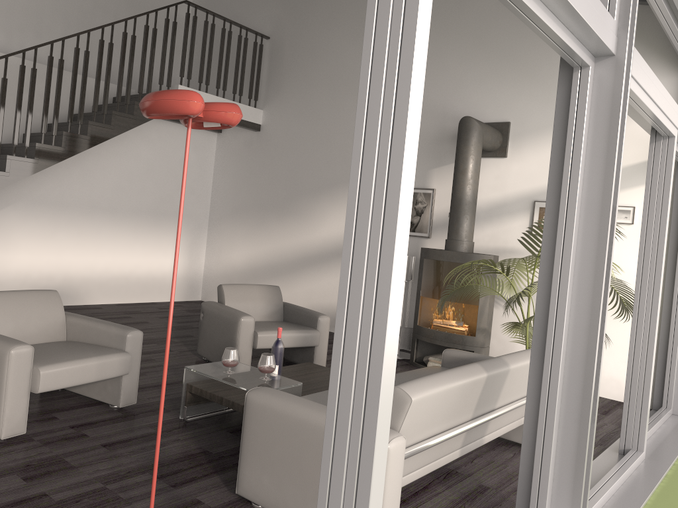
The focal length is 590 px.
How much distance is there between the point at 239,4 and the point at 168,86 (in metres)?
2.52

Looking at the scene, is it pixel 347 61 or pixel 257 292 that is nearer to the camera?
pixel 257 292

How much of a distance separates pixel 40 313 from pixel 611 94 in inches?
145

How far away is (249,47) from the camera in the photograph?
9000mm

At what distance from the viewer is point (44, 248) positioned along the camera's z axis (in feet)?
24.2

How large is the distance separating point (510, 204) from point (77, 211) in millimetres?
5437

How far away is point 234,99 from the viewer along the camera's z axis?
8.33 meters

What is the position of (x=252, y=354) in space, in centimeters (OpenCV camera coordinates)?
(-87, 124, 593)

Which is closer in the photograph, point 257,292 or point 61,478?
point 61,478

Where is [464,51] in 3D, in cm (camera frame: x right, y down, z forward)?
(143, -206, 671)

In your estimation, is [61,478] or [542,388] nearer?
[542,388]

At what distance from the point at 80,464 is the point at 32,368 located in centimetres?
63

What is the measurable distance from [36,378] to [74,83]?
14.0ft

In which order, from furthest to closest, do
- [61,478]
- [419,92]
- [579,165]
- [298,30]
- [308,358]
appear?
[298,30], [308,358], [61,478], [579,165], [419,92]

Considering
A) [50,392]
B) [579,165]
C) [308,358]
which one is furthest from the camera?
[308,358]

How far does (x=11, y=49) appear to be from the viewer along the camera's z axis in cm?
783

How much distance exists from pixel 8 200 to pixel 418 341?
5.10m

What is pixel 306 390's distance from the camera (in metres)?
3.90

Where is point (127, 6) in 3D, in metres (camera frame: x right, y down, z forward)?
(-3.27, -3.48, 9.07)

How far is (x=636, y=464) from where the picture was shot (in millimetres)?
3697

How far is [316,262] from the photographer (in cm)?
790

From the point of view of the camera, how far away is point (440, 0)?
6946 millimetres

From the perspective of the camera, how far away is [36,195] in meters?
7.26
